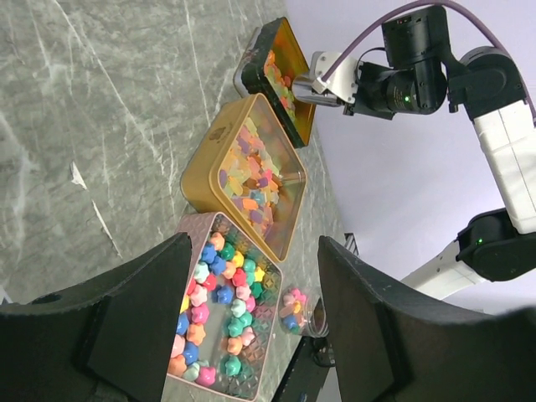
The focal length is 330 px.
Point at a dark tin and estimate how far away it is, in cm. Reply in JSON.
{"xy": [260, 83], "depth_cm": 48.9}
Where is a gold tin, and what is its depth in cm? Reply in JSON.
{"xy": [205, 163], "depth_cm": 38.5}
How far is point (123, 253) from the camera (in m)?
0.315
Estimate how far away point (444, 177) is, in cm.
77.1
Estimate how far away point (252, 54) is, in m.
0.517
